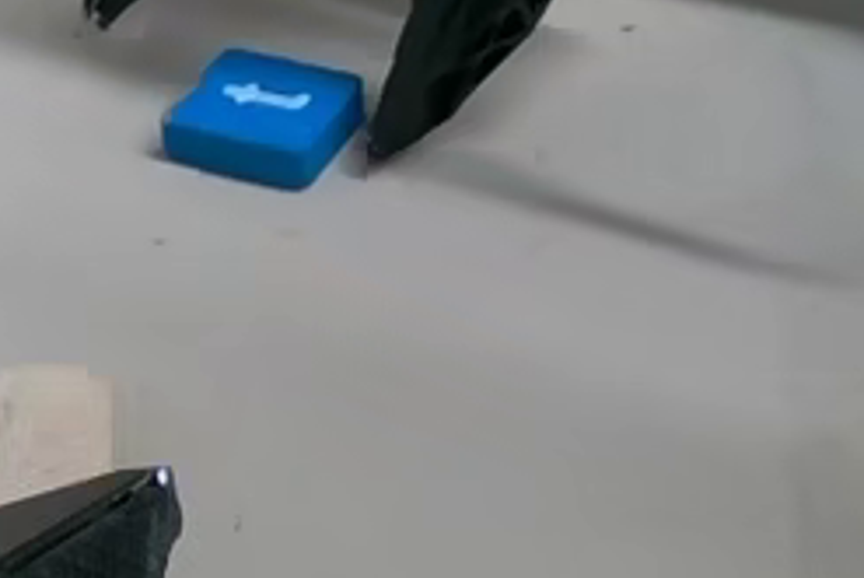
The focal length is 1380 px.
Please work out how wide the blue block is.
=> I'd estimate 32 mm.
Where along the depth axis is the blue block, counting from the camera?
=> Estimated at 262 mm.
